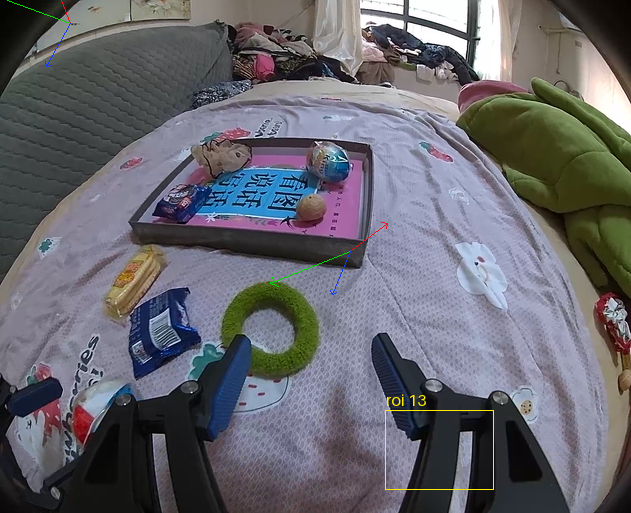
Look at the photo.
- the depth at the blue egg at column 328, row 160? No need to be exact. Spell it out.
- twenty-eight centimetres
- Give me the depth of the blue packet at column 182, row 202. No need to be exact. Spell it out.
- twenty-six centimetres
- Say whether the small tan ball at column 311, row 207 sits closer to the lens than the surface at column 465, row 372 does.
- no
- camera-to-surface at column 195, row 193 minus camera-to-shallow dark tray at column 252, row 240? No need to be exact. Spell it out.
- five centimetres
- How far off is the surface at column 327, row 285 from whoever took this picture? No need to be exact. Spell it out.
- twenty-two centimetres
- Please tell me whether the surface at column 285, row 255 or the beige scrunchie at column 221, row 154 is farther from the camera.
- the beige scrunchie at column 221, row 154
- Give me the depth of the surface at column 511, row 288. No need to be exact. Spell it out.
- twenty centimetres
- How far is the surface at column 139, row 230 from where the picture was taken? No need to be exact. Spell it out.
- twenty-five centimetres
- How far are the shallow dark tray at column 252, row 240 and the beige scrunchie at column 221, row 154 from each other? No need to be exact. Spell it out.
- eighteen centimetres
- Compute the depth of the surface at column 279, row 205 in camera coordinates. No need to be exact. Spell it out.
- twenty-nine centimetres
